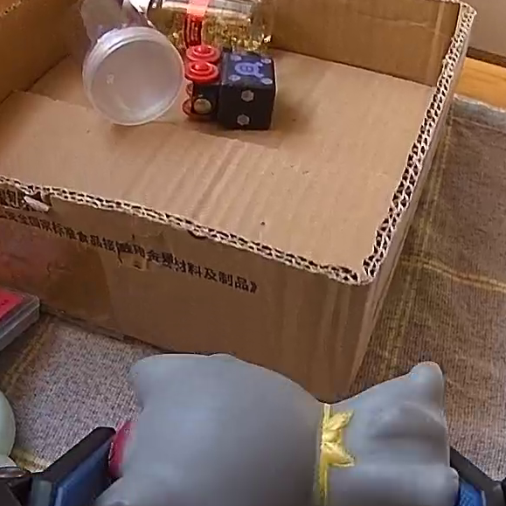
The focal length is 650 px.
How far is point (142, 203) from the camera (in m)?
0.311
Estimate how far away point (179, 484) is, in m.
0.110
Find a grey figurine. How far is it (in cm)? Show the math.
Position in the image: (283, 464)
Edge pixels: (114, 469), (452, 469)
Size in pixels = 452 - 114 = 338 px
Actual size ≈ 6.3 cm
Distance from the camera = focal length * actual size / size in pixels = 650 * 6.3 / 338 = 12.1 cm
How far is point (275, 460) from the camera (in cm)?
11.4
